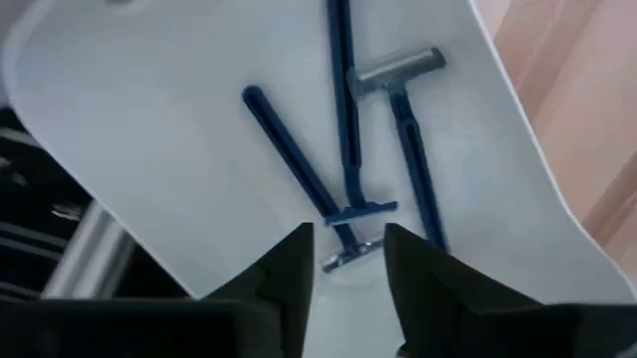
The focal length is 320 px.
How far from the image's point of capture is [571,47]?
145 mm

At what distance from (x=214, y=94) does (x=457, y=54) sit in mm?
123

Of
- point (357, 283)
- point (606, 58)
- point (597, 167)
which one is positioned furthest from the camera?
point (357, 283)

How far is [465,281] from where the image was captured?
6.5cm

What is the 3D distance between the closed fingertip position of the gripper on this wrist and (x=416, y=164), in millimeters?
78

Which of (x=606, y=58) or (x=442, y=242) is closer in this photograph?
(x=606, y=58)

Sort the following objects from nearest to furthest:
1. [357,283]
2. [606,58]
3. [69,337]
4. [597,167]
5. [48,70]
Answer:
1. [69,337]
2. [48,70]
3. [606,58]
4. [597,167]
5. [357,283]

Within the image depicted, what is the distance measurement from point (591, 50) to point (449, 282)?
150 mm

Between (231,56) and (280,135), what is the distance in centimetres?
4.7

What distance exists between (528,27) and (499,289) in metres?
0.136

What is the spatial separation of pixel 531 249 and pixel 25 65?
0.249 m

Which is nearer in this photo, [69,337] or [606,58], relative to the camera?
[69,337]

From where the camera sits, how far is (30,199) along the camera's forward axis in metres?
0.217

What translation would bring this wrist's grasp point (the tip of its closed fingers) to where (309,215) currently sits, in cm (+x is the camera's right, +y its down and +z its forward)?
(-1.7, 0.2, 8.7)

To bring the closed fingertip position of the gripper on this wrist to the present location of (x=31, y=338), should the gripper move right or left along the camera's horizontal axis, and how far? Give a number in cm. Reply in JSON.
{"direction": "left", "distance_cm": 4.2}

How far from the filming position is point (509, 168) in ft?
0.561

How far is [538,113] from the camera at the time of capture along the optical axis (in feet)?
0.520

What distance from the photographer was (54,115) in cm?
11.3

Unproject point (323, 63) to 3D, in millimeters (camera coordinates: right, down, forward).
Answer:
(3, -59, 160)

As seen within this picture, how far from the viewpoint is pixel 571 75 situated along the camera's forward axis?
15.0cm

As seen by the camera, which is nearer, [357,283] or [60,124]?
[60,124]

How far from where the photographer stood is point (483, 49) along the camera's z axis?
150mm

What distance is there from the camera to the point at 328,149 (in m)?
0.178

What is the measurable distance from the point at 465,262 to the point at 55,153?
21.0 cm

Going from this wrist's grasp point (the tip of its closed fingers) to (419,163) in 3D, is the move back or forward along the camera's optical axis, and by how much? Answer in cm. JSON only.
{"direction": "forward", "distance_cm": 6.0}

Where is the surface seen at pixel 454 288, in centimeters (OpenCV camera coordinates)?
(2.6, 2.1, 6.2)

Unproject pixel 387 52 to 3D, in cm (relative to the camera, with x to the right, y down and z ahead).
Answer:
(3.3, -6.2, 15.4)
